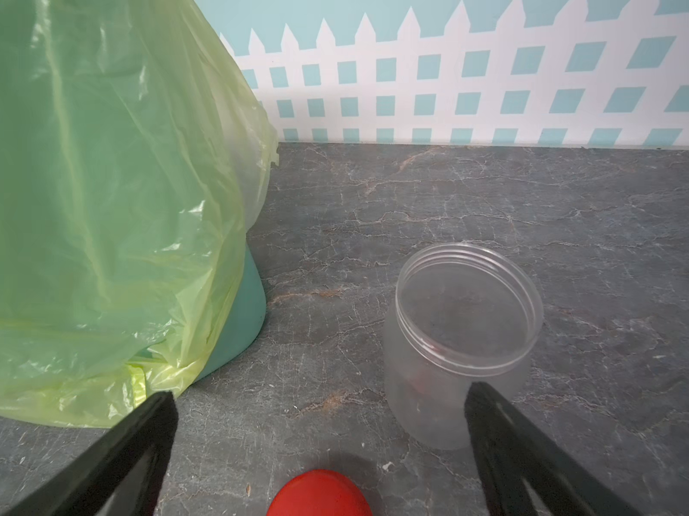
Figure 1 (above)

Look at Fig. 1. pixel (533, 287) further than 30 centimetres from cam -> nope
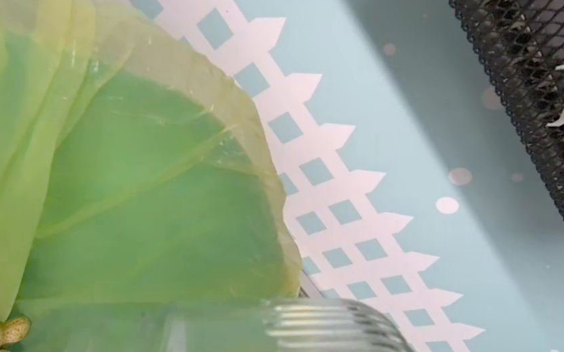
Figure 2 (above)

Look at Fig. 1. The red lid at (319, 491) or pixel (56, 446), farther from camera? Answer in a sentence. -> Pixel (56, 446) is farther.
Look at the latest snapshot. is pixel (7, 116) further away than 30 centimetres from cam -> nope
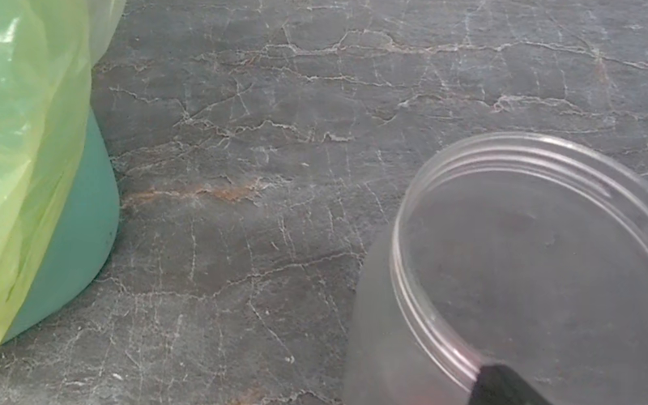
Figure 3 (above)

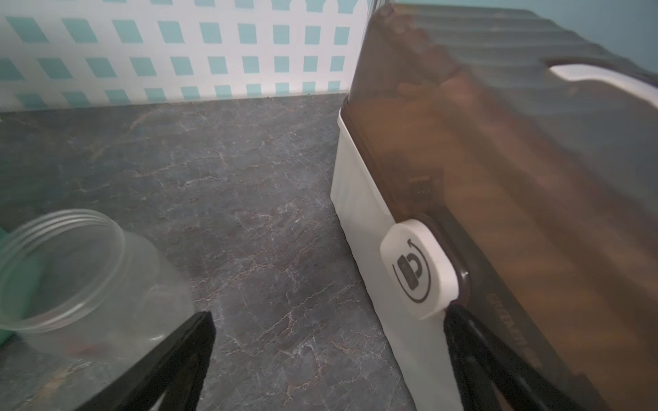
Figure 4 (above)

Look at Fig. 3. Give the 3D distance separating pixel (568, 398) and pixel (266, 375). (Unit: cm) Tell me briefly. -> About 14.1 centimetres.
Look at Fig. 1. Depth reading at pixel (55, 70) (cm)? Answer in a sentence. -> I'd estimate 8.6 centimetres.
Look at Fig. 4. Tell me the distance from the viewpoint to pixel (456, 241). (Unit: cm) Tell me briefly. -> Looks like 12.4 centimetres.
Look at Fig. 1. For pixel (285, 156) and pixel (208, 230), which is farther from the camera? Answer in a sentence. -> Pixel (285, 156) is further away.
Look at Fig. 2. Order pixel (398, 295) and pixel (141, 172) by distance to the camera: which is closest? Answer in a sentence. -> Pixel (141, 172) is closest.
